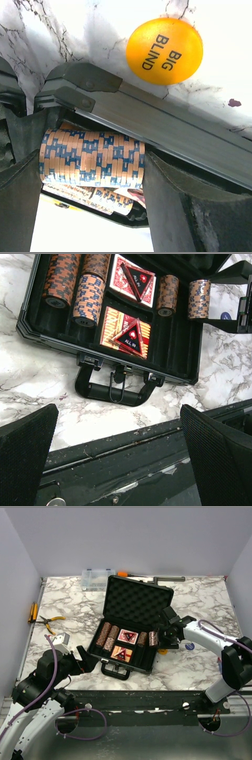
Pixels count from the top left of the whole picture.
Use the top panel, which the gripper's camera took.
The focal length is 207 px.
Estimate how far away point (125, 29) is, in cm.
13.0
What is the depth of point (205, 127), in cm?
15.6
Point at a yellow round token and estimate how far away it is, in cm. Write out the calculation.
Position in the image: (164, 50)
Edges: (126, 51), (203, 51)
Apparent size = 203 − 126 = 77 px
Real size ≈ 4.8 cm
Distance from the camera = focal length × real size ÷ apparent size = 207 × 4.8 ÷ 77 = 12.9 cm
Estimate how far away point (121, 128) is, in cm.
13.1
